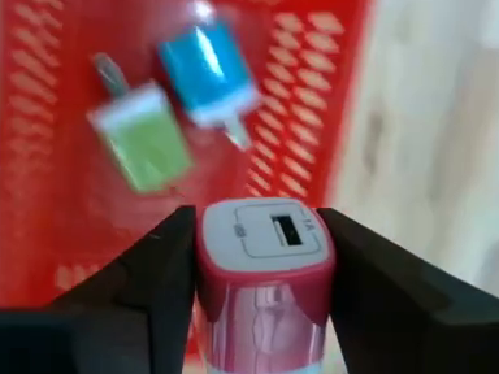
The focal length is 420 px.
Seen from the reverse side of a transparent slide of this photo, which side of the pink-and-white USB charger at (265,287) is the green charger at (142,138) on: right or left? Right
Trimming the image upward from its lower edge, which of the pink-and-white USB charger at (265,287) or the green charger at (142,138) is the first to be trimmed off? The pink-and-white USB charger
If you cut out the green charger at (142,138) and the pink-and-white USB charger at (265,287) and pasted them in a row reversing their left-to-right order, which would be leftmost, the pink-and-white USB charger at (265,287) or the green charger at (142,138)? The pink-and-white USB charger
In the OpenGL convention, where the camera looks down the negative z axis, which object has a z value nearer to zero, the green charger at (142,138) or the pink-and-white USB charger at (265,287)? The pink-and-white USB charger
